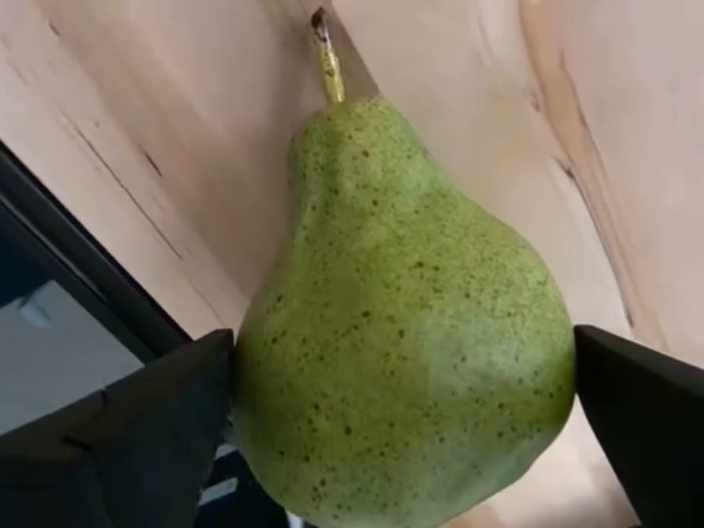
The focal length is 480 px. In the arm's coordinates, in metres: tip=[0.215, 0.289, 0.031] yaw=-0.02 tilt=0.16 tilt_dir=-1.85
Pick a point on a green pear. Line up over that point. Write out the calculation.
Green pear: at (398, 323)
Where the gripper would land: (411, 344)
Gap right in the picture ≈ -0.004 m
Gap up in the picture ≈ 0.020 m
Picture right, in the arm's axes = (cos(yaw), sin(yaw)) = (cos(-0.02), sin(-0.02)) = (1.000, -0.020)
Picture up, in the arm's axes = (-sin(yaw), cos(yaw)) = (0.020, 1.000)
Move = gap right × picture right + gap up × picture up = -0.004 × (1.000, -0.020) + 0.020 × (0.020, 1.000) = (-0.004, 0.020) m
New position = tip + move = (0.215, 0.289) + (-0.004, 0.020) = (0.211, 0.309) m
Length of the move = √((-0.004)² + 0.020²) = 0.02040 m
Lined up already (within 0.02 m)? 0.02040 ≥ 0.02, so no
